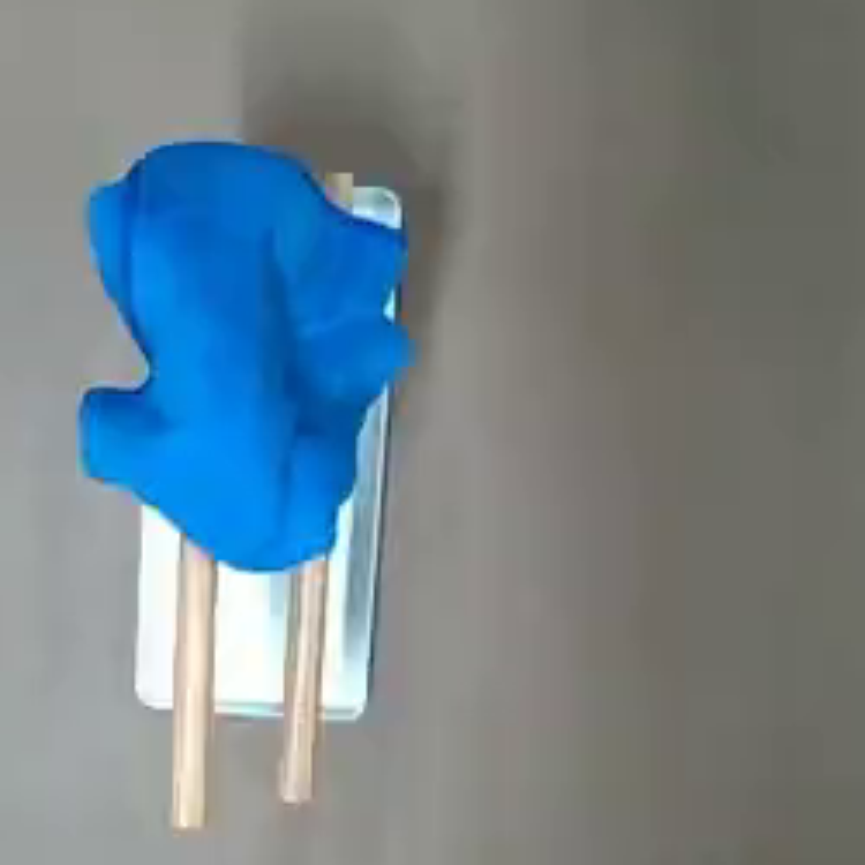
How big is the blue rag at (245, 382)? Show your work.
Actual span ≈ 13.5 cm
Edge pixels: (236, 565), (257, 150)
Span in pixels = √((257 - 236)² + (565 - 150)²) = 416 px
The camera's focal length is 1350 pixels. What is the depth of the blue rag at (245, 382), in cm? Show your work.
Distance = focal length × actual span / span in pixels = 1350 × 13.5 / 416 = 43.8 cm
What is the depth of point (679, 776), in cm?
62.5
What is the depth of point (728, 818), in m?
0.627
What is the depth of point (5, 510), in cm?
61.1
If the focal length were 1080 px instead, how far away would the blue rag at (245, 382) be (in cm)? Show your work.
Distance = focal length × actual span / span in pixels = 1080 × 13.5 / 416 = 35.0 cm
